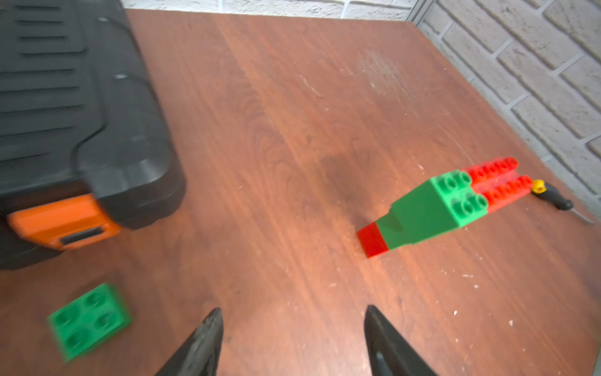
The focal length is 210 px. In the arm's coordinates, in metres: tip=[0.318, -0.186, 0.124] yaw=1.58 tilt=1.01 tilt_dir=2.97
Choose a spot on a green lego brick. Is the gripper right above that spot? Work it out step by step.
Green lego brick: pixel (95, 316)
Spot straight below the gripper: (260, 317)
Error right in the picture ≈ -0.118 m
Error up in the picture ≈ -0.001 m
Picture right, in the arm's axes = (cos(yaw), sin(yaw)) = (cos(1.58), sin(1.58)) = (-0.009, 1.000)
Picture up, in the arm's axes = (-sin(yaw), cos(yaw)) = (-1.000, -0.009)
Move = error right × picture right + error up × picture up = -0.118 × (-0.009, 1.000) + (-0.001) × (-1.000, -0.009) = (0.002, -0.118) m
Goal = tip + move = (0.318, -0.186) + (0.002, -0.118) = (0.320, -0.304) m
Distance to move = √(0.002² + (-0.118)²) = 0.118 m
Lined up (within 0.02 m)? 0.118 ≥ 0.02, so no
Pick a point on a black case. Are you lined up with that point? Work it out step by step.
Black case: pixel (86, 138)
Spot straight below the gripper: (260, 317)
Error right in the picture ≈ -0.133 m
Error up in the picture ≈ 0.093 m
Picture right, in the arm's axes = (cos(yaw), sin(yaw)) = (cos(1.58), sin(1.58)) = (-0.009, 1.000)
Picture up, in the arm's axes = (-sin(yaw), cos(yaw)) = (-1.000, -0.009)
Move = error right × picture right + error up × picture up = -0.133 × (-0.009, 1.000) + 0.093 × (-1.000, -0.009) = (-0.092, -0.134) m
Goal = tip + move = (0.318, -0.186) + (-0.092, -0.134) = (0.226, -0.320) m
Distance to move = √((-0.092)² + (-0.134)²) = 0.163 m
Lined up (within 0.02 m)? 0.163 ≥ 0.02, so no
